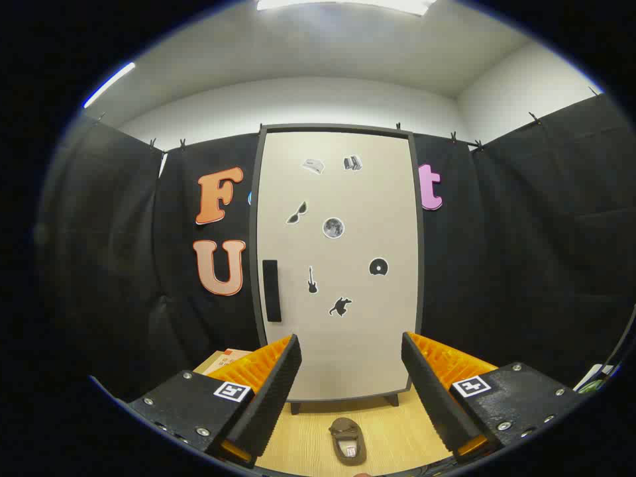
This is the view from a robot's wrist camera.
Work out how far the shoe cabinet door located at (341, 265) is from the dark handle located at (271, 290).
distance from the shoe cabinet door located at (341, 265) to the dark handle located at (271, 290) is roughly 15.2 cm
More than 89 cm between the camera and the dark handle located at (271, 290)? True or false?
false
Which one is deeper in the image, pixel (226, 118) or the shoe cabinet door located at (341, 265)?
Looking at the shoe cabinet door located at (341, 265) and pixel (226, 118), the one further back is pixel (226, 118).
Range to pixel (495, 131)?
Relative to the camera, pixel (495, 131) sits at a depth of 80.2 cm.
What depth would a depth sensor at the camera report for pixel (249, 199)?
From the lens, pixel (249, 199) is about 98.8 cm away.
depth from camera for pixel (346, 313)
The z-distance from the camera to pixel (346, 313) is 43.2 cm.
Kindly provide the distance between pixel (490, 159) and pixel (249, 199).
A string stretched from pixel (490, 159) to pixel (249, 199) would measure 129.4 cm.
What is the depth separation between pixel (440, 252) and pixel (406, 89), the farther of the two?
Seen from the camera, pixel (406, 89) lies further off than pixel (440, 252) by about 15.2 cm.
